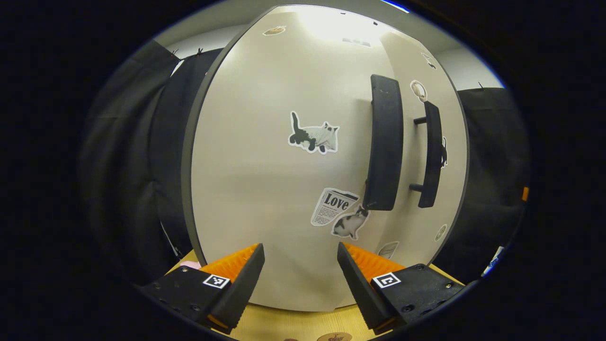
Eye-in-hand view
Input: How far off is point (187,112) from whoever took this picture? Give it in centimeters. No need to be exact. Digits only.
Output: 52
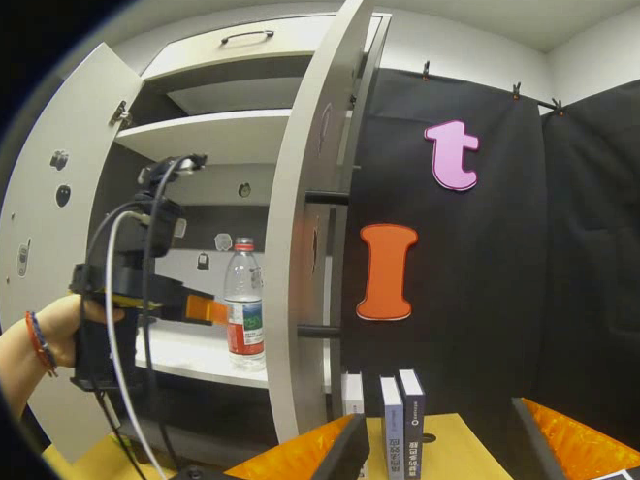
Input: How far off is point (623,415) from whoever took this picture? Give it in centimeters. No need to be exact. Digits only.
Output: 43
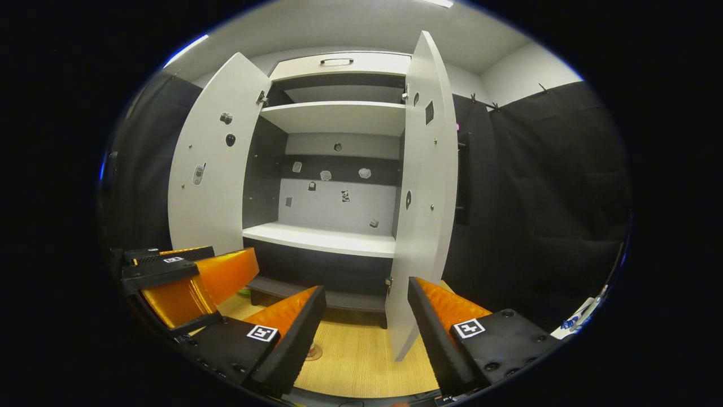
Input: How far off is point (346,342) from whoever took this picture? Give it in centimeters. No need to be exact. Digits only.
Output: 47
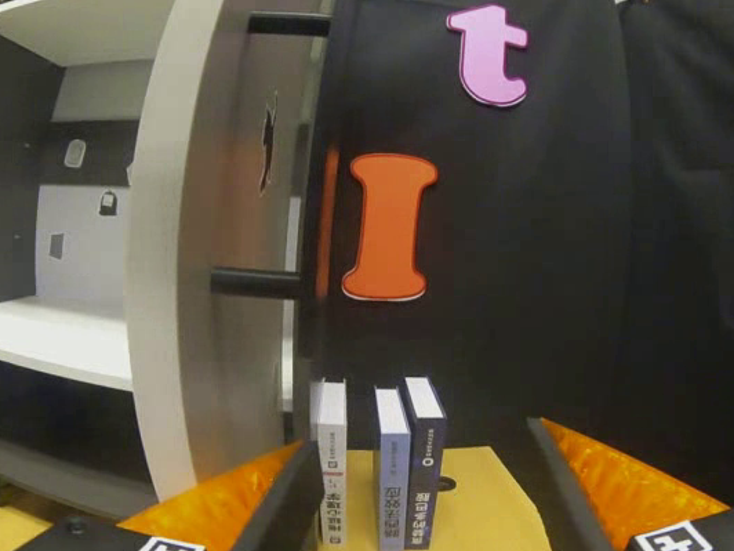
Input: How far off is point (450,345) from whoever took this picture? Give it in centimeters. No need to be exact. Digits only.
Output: 92
